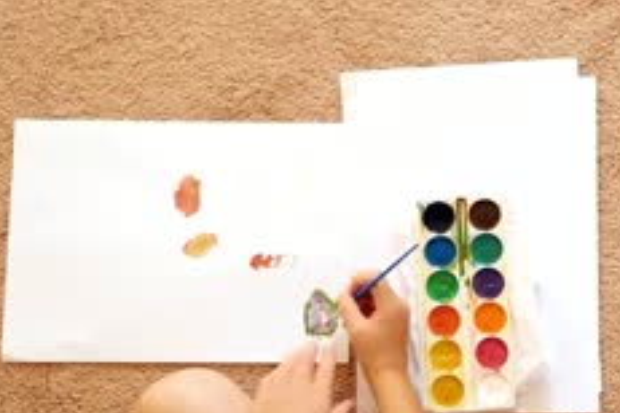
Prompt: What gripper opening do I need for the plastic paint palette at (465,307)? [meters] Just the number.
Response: 0.08

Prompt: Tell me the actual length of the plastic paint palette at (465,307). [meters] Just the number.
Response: 0.19

